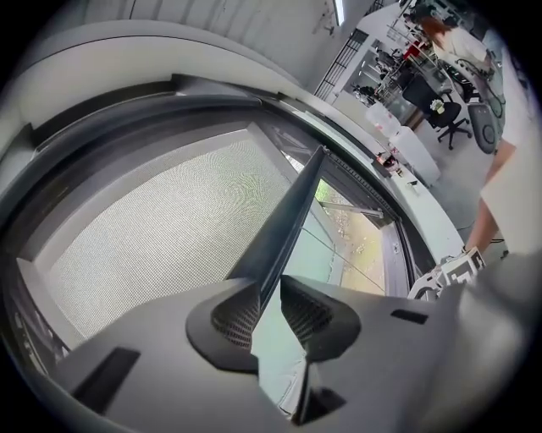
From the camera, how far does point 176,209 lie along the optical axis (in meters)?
0.246

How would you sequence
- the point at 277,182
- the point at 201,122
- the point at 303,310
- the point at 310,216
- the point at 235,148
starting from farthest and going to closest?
the point at 310,216
the point at 277,182
the point at 235,148
the point at 201,122
the point at 303,310

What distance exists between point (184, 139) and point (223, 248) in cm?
29.7

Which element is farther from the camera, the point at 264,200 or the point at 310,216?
the point at 310,216

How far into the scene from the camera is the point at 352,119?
6.350ft

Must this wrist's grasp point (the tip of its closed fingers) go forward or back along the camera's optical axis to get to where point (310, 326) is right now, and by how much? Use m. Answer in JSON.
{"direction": "back", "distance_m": 0.040}

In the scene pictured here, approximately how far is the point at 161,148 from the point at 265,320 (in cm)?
49.7

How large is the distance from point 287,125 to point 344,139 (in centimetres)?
171.7

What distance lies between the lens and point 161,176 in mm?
239

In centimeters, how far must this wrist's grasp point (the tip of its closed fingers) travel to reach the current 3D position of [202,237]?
22.2

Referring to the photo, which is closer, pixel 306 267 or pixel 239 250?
pixel 239 250

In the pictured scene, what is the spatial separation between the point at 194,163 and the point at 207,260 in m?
0.253

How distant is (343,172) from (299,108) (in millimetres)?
1873

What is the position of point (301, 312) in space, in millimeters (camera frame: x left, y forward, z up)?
(-24, 79, -71)

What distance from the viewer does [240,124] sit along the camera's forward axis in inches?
16.55

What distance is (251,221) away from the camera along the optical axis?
14.38 inches

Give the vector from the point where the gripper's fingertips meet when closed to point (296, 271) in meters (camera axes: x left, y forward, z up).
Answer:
(-0.083, 0.292, -0.134)

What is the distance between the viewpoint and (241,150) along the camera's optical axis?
435 mm

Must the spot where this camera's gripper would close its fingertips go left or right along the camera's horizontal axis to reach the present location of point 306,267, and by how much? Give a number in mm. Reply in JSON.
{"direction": "right", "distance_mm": 129}

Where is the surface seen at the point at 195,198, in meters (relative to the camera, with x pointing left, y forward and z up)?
(0.179, 0.282, 0.041)

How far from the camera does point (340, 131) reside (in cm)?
158.9

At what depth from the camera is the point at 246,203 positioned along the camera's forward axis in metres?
0.376

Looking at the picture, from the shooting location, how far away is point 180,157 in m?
0.278

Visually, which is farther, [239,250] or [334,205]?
[334,205]

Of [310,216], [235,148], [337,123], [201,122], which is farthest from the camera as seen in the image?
[337,123]

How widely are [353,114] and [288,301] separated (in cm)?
318.5

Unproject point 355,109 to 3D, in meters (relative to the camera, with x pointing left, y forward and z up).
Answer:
(-1.671, 1.774, 2.071)
